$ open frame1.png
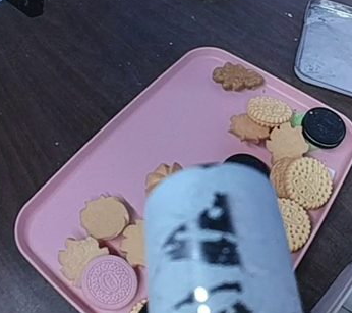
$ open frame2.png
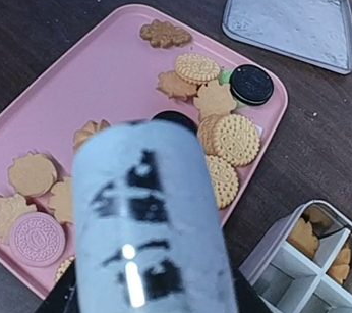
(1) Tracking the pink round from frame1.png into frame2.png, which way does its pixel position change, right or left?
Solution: Left.
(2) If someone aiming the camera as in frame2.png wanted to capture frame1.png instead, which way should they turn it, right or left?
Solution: Left.
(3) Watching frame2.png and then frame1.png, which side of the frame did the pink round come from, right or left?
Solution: Left.
